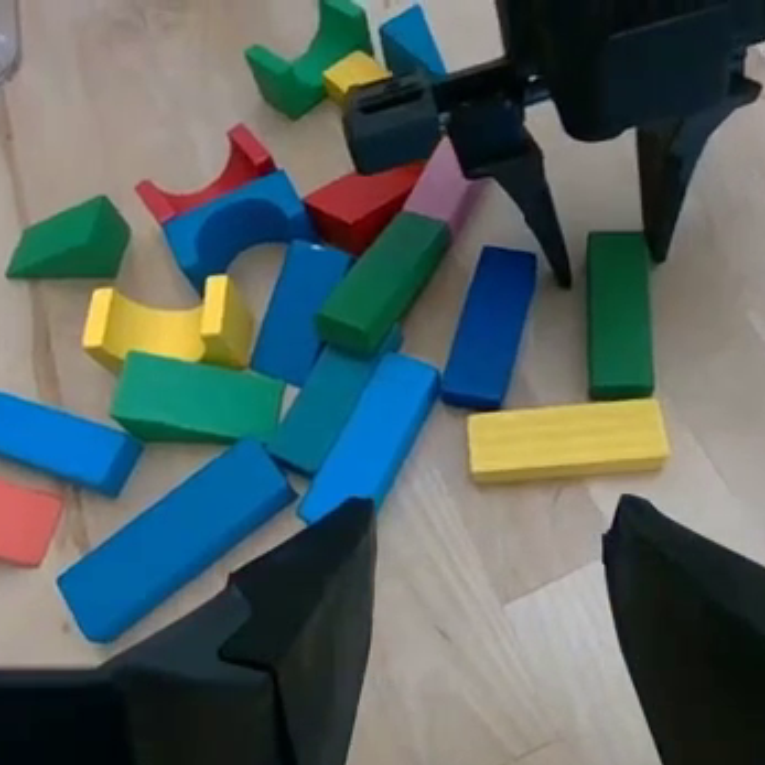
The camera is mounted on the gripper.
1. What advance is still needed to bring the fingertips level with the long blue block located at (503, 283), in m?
0.202 m in the pointing direction.
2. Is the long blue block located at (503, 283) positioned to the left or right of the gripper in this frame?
Right, as far as I can tell.
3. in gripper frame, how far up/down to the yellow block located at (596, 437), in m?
In the tool frame, the vertical correction needed to align with the yellow block located at (596, 437) is 0.050 m down.
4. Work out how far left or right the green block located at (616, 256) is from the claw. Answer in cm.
For the green block located at (616, 256): 6.5 cm right.
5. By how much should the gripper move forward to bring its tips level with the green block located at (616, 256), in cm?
20.3 cm or so.
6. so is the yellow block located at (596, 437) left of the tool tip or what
No.
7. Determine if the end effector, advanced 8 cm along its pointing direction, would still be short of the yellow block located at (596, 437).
Yes.
